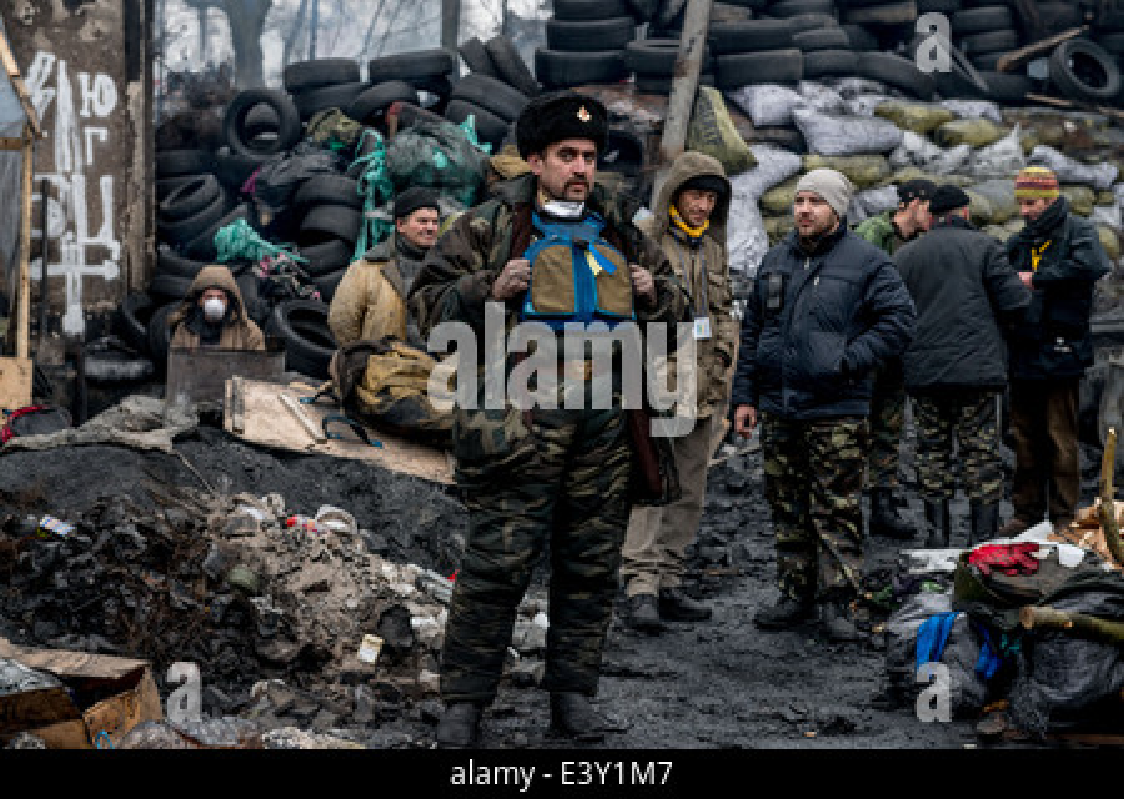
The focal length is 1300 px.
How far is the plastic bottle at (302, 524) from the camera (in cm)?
564.1
